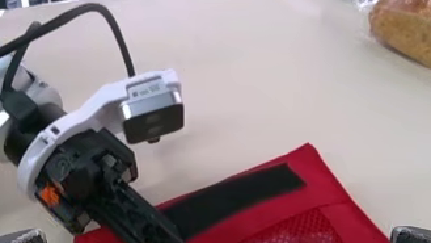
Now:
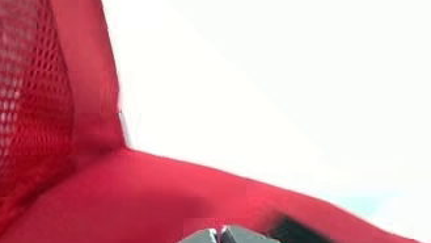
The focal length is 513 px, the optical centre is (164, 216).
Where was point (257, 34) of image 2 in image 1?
out of view
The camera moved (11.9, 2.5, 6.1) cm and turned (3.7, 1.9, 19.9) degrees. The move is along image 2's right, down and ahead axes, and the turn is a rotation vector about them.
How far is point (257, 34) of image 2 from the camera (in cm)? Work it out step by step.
Match in image 1: out of view, so can't triangulate
Depth ≈ 39.1 cm
